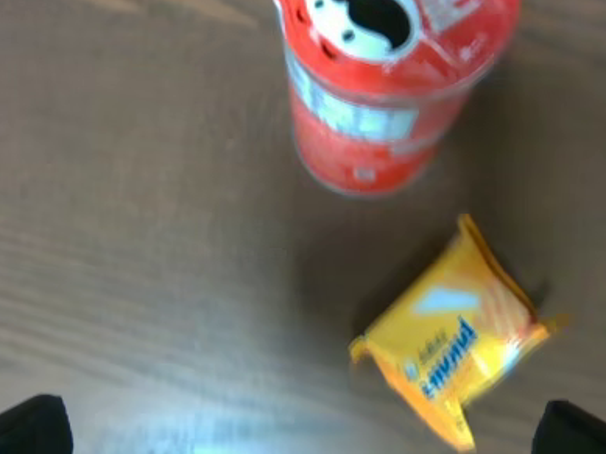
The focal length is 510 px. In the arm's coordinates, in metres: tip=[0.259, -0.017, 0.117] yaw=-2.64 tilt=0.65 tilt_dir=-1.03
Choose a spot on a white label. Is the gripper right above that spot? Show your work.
White label: pixel (368, 122)
Spot straight below the gripper: (302, 378)
Error right in the picture ≈ 0.021 m
Error up in the picture ≈ 0.082 m
Picture right, in the arm's axes = (cos(yaw), sin(yaw)) = (cos(-2.64), sin(-2.64)) = (-0.877, -0.481)
Picture up, in the arm's axes = (-sin(yaw), cos(yaw)) = (0.481, -0.877)
Move = error right · picture right + error up · picture up = 0.021 · (-0.877, -0.481) + 0.082 · (0.481, -0.877) = (0.021, -0.082) m
New position = tip + move = (0.259, -0.017) + (0.021, -0.082) = (0.280, -0.099) m
Distance to move = √(0.021² + (-0.082)²) = 0.085 m
Lined up (within 0.02 m)? 0.085 ≥ 0.02, so no
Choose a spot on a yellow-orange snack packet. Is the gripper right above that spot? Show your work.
Yellow-orange snack packet: pixel (452, 336)
Spot straight below the gripper: (302, 378)
Error right in the picture ≈ 0.059 m
Error up in the picture ≈ 0.018 m
Picture right, in the arm's axes = (cos(yaw), sin(yaw)) = (cos(-2.64), sin(-2.64)) = (-0.877, -0.481)
Picture up, in the arm's axes = (-sin(yaw), cos(yaw)) = (0.481, -0.877)
Move = error right · picture right + error up · picture up = 0.059 · (-0.877, -0.481) + 0.018 · (0.481, -0.877) = (-0.043, -0.044) m
New position = tip + move = (0.259, -0.017) + (-0.043, -0.044) = (0.216, -0.061) m
Distance to move = √((-0.043)² + (-0.044)²) = 0.062 m
Lined up (within 0.02 m)? 0.062 ≥ 0.02, so no
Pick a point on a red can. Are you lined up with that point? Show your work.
Red can: pixel (396, 28)
Spot straight below the gripper: (302, 378)
Error right in the picture ≈ 0.027 m
Error up in the picture ≈ 0.101 m
Picture right, in the arm's axes = (cos(yaw), sin(yaw)) = (cos(-2.64), sin(-2.64)) = (-0.877, -0.481)
Picture up, in the arm's axes = (-sin(yaw), cos(yaw)) = (0.481, -0.877)
Move = error right · picture right + error up · picture up = 0.027 · (-0.877, -0.481) + 0.101 · (0.481, -0.877) = (0.025, -0.102) m
New position = tip + move = (0.259, -0.017) + (0.025, -0.102) = (0.284, -0.119) m
Distance to move = √(0.025² + (-0.102)²) = 0.105 m
Lined up (within 0.02 m)? 0.105 ≥ 0.02, so no
